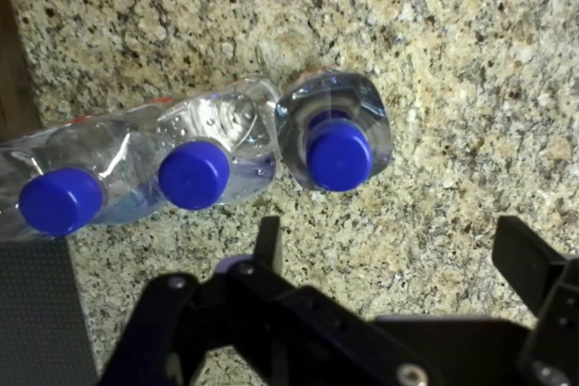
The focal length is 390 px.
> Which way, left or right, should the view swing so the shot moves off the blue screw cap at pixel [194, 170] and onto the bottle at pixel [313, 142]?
Right.
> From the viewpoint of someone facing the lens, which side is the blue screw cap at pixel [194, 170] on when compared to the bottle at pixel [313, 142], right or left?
Right.
